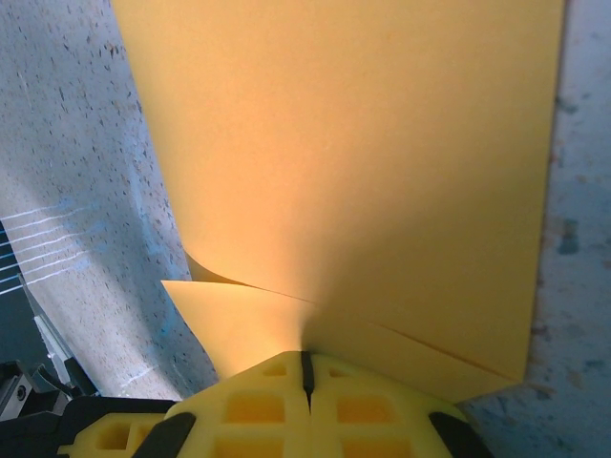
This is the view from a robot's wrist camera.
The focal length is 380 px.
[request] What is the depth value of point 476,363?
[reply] roughly 2.4 inches
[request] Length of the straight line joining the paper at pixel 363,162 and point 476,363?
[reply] roughly 1.5 inches
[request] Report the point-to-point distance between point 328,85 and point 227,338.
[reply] roughly 3.5 inches
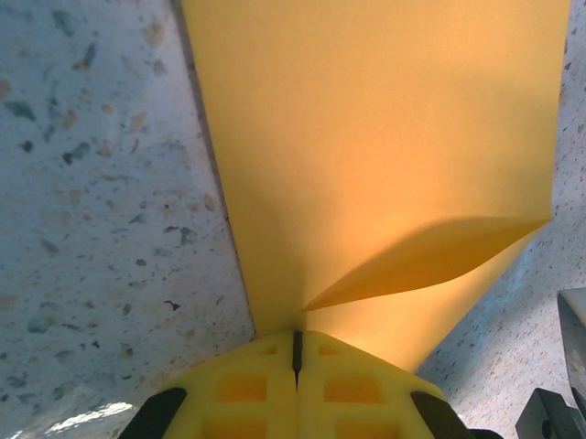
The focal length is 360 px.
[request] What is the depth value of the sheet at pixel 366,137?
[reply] roughly 3.1 inches
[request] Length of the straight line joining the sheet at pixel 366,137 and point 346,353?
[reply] roughly 1.9 inches
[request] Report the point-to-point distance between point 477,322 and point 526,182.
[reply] roughly 2.5 inches
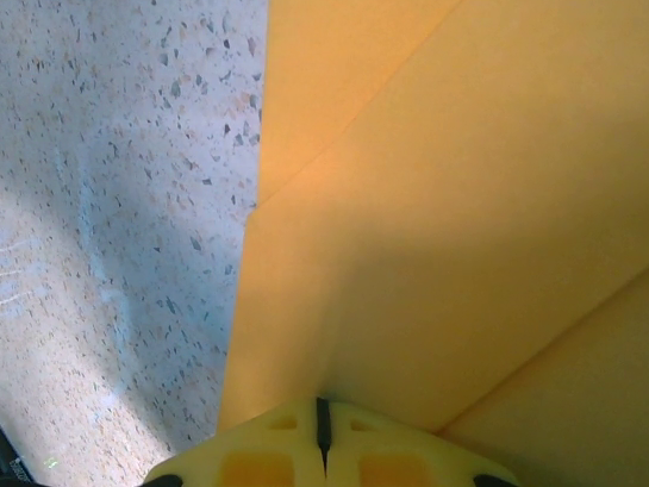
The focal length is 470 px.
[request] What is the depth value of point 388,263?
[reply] roughly 2.9 inches
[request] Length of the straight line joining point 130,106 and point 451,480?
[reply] roughly 4.2 inches
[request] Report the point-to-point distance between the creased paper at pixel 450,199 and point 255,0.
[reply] roughly 1.9 inches
